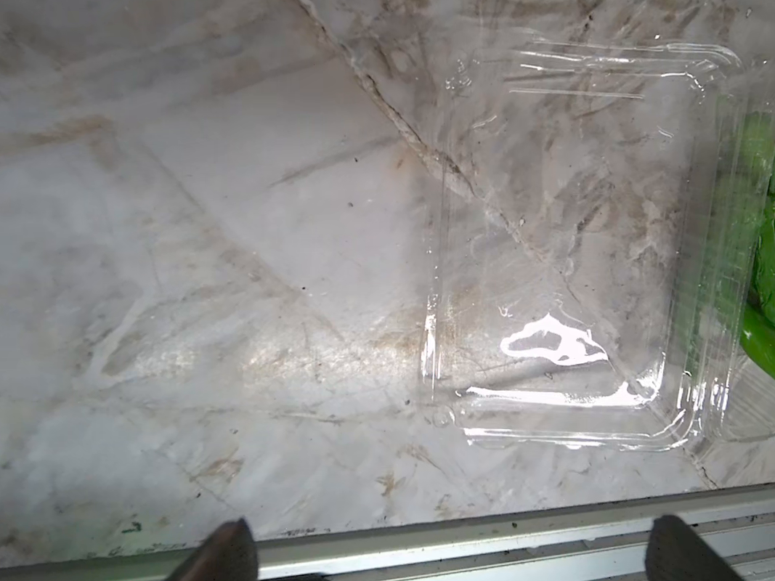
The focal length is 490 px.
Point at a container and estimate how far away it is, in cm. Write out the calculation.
Location: (601, 189)
Edges: (585, 445), (611, 47)
Size in pixels = √((611 - 585)² + (445 - 47)²) = 399 px
Physical size ≈ 20.1 cm
Distance from the camera = focal length × physical size / size in pixels = 490 × 20.1 / 399 = 24.7 cm
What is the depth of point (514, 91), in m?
0.22
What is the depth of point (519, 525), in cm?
28.2
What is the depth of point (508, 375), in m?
0.26
